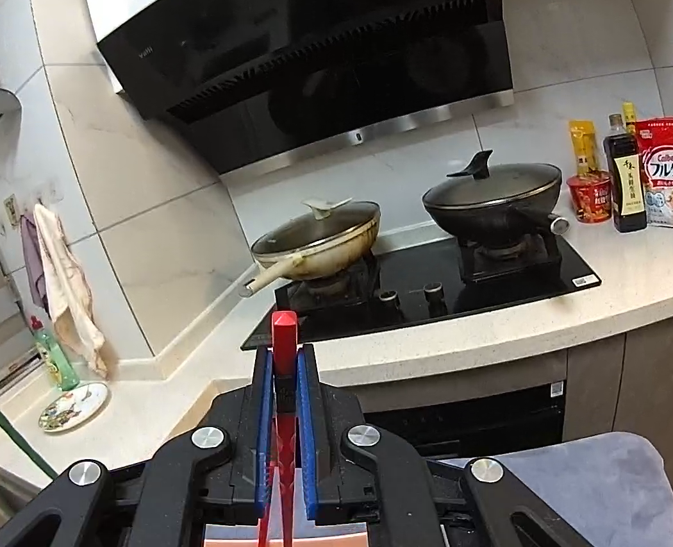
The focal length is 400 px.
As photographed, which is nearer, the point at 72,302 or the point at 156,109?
the point at 72,302

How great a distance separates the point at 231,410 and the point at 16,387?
1.15 metres

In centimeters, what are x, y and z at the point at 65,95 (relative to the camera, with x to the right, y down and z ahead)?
(-57.5, -38.7, 64.6)

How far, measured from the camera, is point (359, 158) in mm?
1124

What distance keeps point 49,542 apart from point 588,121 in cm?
124.8

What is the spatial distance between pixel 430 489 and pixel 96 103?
0.98 meters

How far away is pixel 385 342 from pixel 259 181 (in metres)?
0.72

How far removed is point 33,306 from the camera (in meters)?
0.86

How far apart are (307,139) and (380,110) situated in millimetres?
220

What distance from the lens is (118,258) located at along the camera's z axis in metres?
0.76

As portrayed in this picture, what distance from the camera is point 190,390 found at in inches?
29.26

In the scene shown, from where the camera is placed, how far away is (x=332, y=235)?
2.748 feet

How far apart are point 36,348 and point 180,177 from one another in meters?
0.67

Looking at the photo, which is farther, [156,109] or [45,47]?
[156,109]

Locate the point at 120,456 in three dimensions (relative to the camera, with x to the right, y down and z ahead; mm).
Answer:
(-365, 326, 565)

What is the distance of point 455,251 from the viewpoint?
99.5cm

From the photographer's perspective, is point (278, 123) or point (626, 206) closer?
point (626, 206)

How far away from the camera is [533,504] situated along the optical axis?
0.06 meters

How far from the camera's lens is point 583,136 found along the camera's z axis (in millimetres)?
909

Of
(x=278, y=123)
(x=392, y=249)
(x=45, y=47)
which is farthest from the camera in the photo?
(x=392, y=249)

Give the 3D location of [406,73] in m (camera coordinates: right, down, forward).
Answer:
(0.185, -0.489, 0.886)

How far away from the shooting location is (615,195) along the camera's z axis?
759mm

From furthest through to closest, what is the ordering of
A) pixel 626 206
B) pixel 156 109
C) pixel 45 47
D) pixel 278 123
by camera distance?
pixel 278 123, pixel 156 109, pixel 626 206, pixel 45 47
